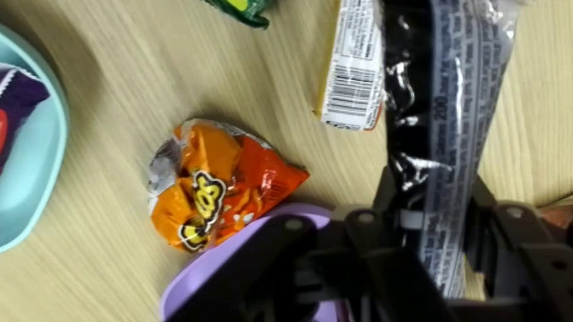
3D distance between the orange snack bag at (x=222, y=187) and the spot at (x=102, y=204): 130 mm
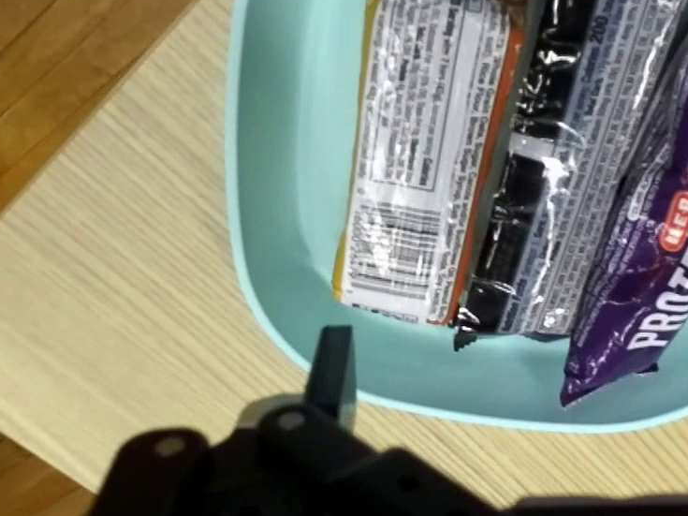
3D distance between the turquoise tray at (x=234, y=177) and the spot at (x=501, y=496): 192 mm
